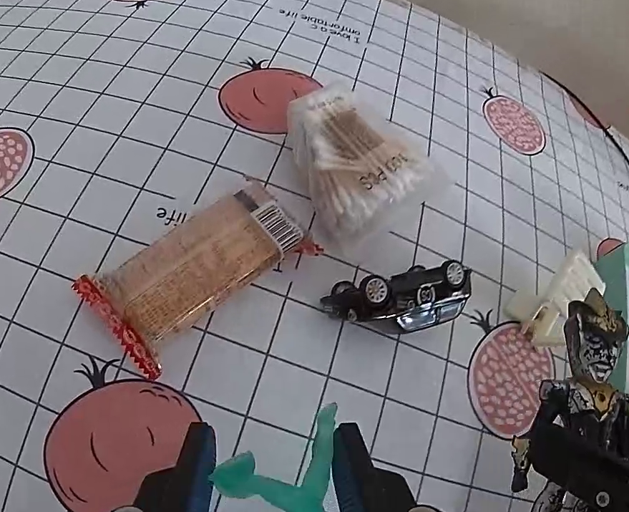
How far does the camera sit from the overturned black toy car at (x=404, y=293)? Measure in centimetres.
19.9 centimeters
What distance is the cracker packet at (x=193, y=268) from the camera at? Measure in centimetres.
19.1 centimeters
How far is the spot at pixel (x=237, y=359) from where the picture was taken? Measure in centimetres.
18.7 centimeters
